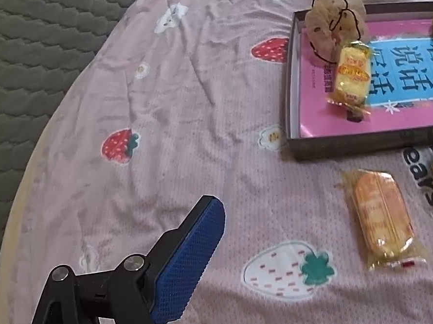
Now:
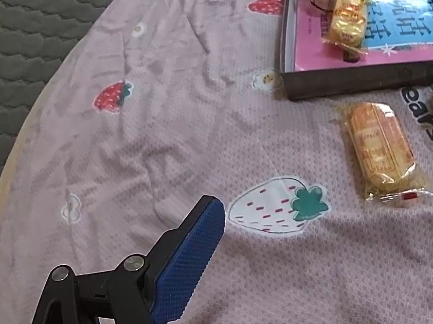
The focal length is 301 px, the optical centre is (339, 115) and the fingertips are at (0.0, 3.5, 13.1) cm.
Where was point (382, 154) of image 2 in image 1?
[384, 227]
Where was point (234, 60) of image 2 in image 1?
[240, 115]
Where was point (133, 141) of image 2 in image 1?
[145, 197]
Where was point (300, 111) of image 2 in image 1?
[306, 175]
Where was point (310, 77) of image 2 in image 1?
[315, 142]
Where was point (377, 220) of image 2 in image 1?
[378, 286]
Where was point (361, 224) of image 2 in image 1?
[364, 290]
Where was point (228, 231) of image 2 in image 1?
[245, 295]
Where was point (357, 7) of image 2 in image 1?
[361, 62]
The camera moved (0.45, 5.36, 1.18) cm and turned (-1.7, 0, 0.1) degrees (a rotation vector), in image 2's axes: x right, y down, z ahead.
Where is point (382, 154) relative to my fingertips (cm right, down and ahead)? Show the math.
In image 1: (384, 227)
Lens distortion: too large to triangulate
Estimated depth ≈ 21.7 cm
Right of the camera = (x − centre x) × depth / focal length = (382 − 339) × 21.7 / 301 = 3.1 cm
Down from the camera = (y − centre y) × depth / focal length = (154 − 115) × 21.7 / 301 = 2.8 cm
From the fingertips = (right, down, depth) − fingertips = (3.1, 2.8, 21.7) − (0.0, 3.5, 13.1) = (3.1, -0.7, 8.6) cm
Between the fingers? no
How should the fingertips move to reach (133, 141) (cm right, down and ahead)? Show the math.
In image 1: (145, 197)
Lens distortion: too large to triangulate
Estimated depth ≈ 25.9 cm
Right of the camera ≈ -21.5 cm
Down from the camera ≈ 2.6 cm
From the fingertips = (right, down, depth) − fingertips = (-21.5, 2.6, 25.9) − (0.0, 3.5, 13.1) = (-21.5, -0.9, 12.8) cm
Between the fingers? no
